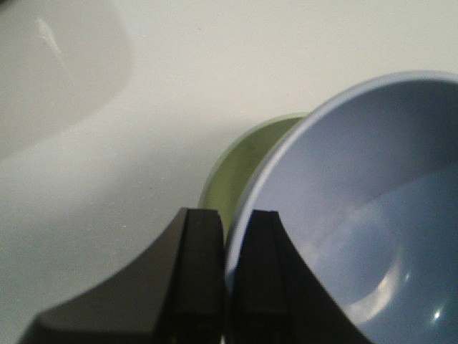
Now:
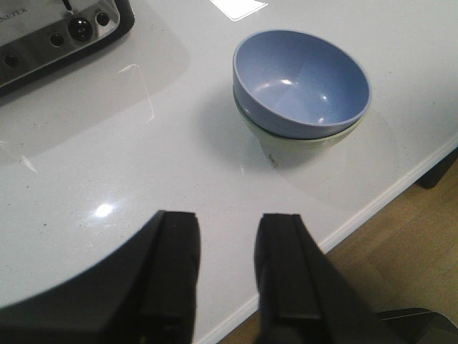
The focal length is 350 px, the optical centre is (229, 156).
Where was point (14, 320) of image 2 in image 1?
on the gripper
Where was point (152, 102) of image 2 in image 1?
[57, 153]
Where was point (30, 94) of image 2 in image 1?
out of view
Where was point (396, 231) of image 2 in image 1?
hidden
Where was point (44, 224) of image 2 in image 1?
out of view
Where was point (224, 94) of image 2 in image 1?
[184, 156]
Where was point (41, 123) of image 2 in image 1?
out of view
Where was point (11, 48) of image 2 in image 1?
out of view
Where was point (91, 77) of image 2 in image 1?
out of view
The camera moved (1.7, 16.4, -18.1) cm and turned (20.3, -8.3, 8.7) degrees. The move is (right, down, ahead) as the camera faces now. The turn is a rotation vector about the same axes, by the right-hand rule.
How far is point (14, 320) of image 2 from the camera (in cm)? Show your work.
Same point in image 1: it moves with the camera, so can't triangulate
Depth by eye ~ 6.1 cm
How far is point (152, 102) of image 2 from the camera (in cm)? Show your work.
Same point in image 1: (57, 153)
Lens distortion: small
Corrected for the turn = (57, 153) rotated by (-20.3, 8.3, -8.7) degrees = (117, 302)
Disparity in y = 302 - 102 = 200 px
Pixels from centre = 302 - 156 = 146 px
Depth = (focal length * move down - pixels from centre * move ahead) / disparity = (350 * 16.4 - 146 * (-18.1)) / 200 = (5740 - (-2642.6)) / 200 = 8382.6 / 200 = 41.9 cm
